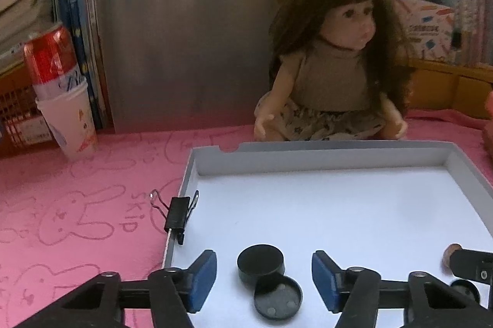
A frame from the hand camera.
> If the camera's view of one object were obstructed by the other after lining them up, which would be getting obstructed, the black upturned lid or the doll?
the doll
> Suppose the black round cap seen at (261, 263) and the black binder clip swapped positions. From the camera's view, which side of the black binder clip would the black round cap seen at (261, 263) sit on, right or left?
left
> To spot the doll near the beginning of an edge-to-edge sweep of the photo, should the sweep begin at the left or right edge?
right
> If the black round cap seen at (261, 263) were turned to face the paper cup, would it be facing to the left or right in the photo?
left
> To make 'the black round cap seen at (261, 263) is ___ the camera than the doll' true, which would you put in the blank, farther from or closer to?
closer to
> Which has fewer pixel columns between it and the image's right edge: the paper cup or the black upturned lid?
the black upturned lid
